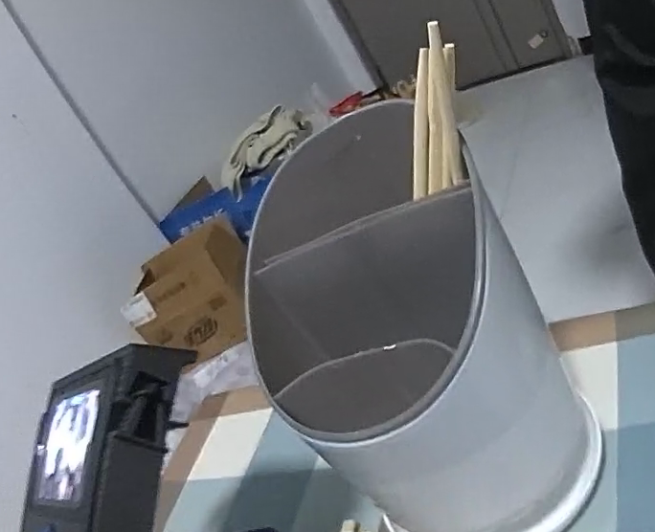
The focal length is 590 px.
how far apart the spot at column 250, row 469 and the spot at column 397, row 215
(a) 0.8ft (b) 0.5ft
a
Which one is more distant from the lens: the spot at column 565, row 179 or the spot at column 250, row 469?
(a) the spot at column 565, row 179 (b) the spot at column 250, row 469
a
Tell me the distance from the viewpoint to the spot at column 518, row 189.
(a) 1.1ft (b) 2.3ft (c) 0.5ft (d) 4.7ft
d
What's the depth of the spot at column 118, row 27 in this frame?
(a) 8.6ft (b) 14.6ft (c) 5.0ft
c
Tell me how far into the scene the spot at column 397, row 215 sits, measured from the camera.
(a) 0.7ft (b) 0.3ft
a
